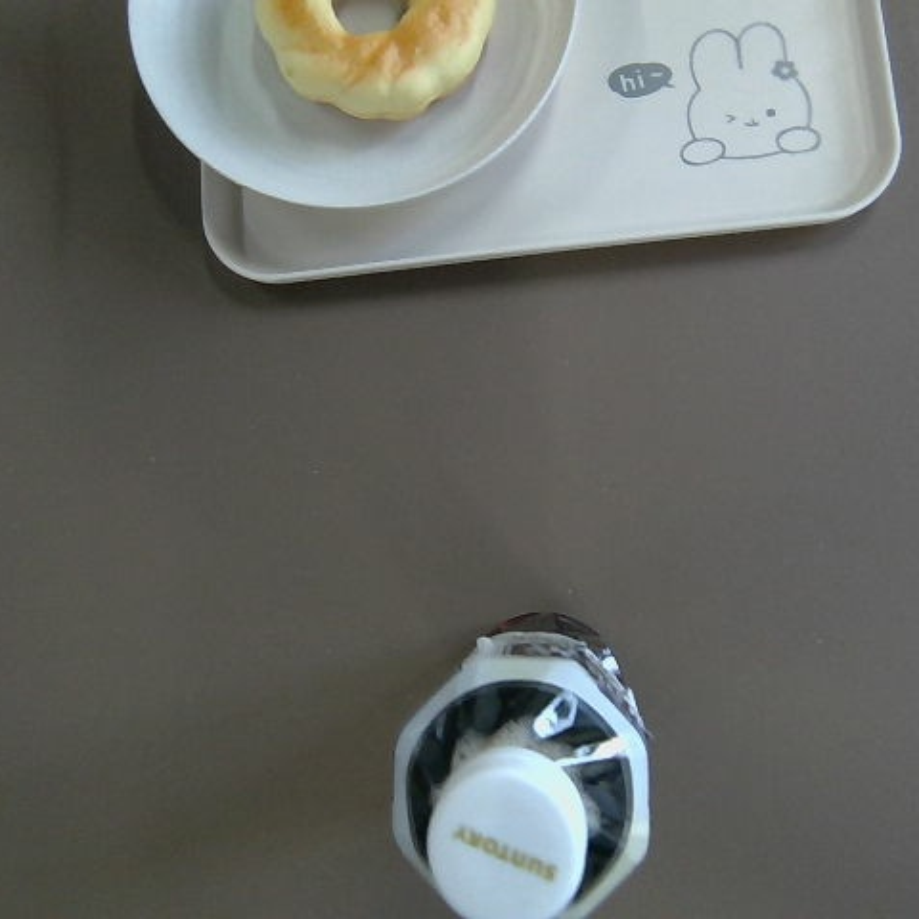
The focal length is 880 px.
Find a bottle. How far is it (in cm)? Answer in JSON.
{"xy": [521, 761], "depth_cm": 17.7}
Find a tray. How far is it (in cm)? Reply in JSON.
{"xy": [644, 152], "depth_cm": 39.7}
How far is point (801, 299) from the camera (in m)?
0.383
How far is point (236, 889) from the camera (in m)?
0.381
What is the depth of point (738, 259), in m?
0.388
